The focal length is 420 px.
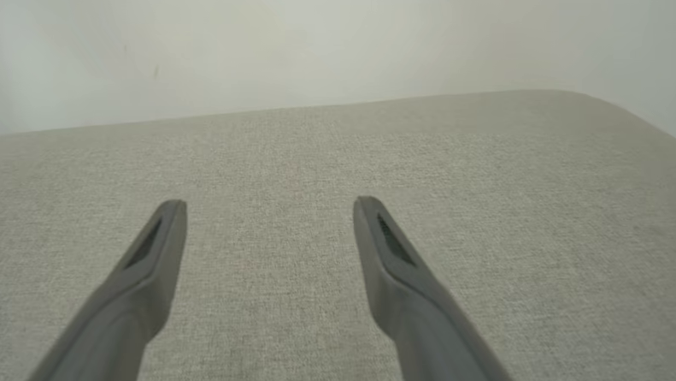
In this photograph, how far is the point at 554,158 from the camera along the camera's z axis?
317mm

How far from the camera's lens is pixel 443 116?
0.385 m

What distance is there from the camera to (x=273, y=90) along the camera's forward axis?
0.575 metres

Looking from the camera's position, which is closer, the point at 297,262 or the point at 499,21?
the point at 297,262

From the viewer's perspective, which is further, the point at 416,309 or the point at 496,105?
the point at 496,105

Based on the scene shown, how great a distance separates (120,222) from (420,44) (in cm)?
45.7

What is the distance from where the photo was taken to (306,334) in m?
0.187

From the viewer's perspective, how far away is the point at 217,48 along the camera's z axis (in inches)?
21.12

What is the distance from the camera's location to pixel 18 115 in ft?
1.770

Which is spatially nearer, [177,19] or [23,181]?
[23,181]

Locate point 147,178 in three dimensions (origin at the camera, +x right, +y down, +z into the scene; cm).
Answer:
(-13.7, -0.9, 28.9)

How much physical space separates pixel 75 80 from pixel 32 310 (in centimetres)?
44.6

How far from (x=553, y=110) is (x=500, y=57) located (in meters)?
0.218

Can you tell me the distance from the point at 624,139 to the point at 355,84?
1.067 feet

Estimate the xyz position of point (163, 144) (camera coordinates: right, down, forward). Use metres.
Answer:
(-0.147, -0.039, 0.340)

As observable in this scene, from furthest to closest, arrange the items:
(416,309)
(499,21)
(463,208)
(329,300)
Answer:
(499,21), (463,208), (329,300), (416,309)

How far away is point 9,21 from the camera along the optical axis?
48.1cm

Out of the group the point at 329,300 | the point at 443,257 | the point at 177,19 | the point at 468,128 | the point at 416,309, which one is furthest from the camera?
the point at 177,19

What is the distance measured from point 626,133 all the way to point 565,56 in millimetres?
284

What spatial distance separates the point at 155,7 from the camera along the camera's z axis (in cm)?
50.1

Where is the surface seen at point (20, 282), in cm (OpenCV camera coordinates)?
(-17.1, 4.9, 20.4)

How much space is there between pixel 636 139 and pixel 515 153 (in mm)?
113

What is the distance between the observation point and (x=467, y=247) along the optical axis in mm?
234
